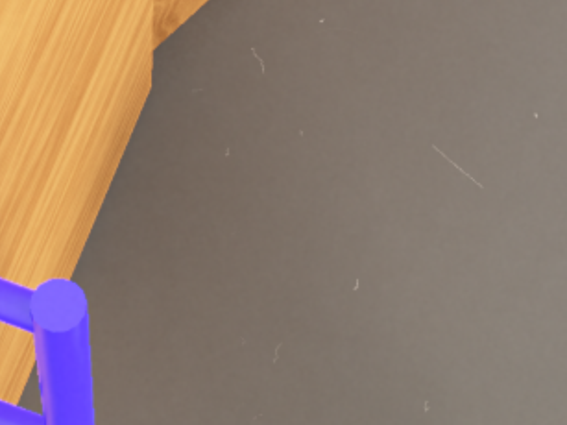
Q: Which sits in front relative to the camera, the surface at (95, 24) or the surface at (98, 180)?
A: surface at (95, 24)
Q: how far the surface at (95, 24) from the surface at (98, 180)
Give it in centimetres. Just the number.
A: 9.7
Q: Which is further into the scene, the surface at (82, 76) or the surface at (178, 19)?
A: surface at (178, 19)
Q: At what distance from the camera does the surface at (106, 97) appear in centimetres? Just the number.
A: 63.1
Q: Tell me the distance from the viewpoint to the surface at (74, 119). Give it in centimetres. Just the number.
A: 59.6
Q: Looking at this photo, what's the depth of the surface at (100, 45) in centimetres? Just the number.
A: 59.5
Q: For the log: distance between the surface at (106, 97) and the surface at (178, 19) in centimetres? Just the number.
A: 8.2
